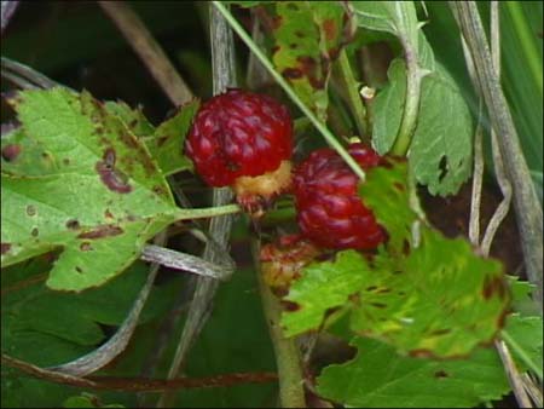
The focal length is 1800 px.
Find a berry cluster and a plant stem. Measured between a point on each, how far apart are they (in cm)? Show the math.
Berry cluster: at (265, 170), depth: about 22.3 cm
Plant stem: at (409, 102), depth: about 21.8 cm
Difference across the image: about 1.9 cm
Depth difference = 22.3 - 21.8 = 0.5 cm
Straight-line distance = sqrt(difference across the image^2 + depth difference^2) = sqrt(1.9^2 + 0.5^2) = 2.0 cm
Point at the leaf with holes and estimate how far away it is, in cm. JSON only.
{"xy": [405, 283], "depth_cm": 21.0}
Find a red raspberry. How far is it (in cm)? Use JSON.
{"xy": [243, 144], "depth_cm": 22.2}
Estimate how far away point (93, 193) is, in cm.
22.2
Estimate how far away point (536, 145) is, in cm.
27.8
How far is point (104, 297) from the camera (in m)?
0.285
